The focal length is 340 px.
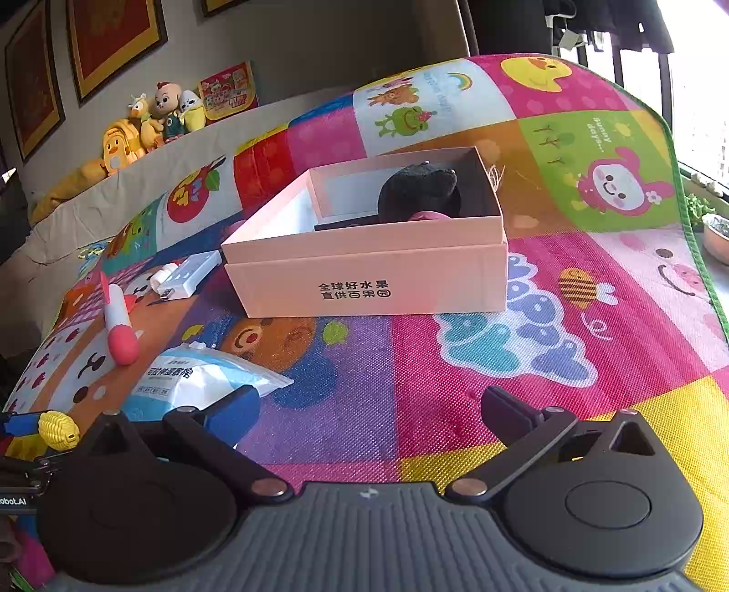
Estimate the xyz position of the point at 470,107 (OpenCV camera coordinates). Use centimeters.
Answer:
(13.1, -25.7, 37.1)

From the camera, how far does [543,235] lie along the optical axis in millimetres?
289

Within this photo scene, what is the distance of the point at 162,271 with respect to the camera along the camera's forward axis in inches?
13.81

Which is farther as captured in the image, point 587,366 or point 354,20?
point 354,20

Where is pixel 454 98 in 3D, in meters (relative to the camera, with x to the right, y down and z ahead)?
(0.112, -0.275, 0.377)

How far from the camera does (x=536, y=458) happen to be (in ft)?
0.212

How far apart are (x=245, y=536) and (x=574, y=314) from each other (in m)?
0.223

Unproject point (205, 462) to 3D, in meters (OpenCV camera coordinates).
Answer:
(-0.036, 0.034, 0.062)

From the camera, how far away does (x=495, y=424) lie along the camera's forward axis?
0.111 metres

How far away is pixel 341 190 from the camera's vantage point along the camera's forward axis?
38.3 cm

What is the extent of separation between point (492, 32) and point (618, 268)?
811mm

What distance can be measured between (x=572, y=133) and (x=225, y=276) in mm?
455

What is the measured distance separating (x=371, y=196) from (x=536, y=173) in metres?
0.202

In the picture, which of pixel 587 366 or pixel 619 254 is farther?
pixel 619 254

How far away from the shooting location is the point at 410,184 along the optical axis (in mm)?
249

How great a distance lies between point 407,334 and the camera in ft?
0.719

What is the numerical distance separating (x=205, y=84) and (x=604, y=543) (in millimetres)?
1568

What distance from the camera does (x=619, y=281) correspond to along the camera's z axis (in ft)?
0.706

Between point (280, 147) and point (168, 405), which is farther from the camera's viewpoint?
point (280, 147)

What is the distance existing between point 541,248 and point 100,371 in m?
0.430

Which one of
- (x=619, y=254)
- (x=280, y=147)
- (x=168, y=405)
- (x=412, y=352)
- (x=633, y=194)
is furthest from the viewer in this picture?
(x=280, y=147)

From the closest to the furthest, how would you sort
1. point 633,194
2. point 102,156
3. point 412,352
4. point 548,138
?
point 412,352
point 633,194
point 548,138
point 102,156

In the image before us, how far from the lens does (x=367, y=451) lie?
155mm
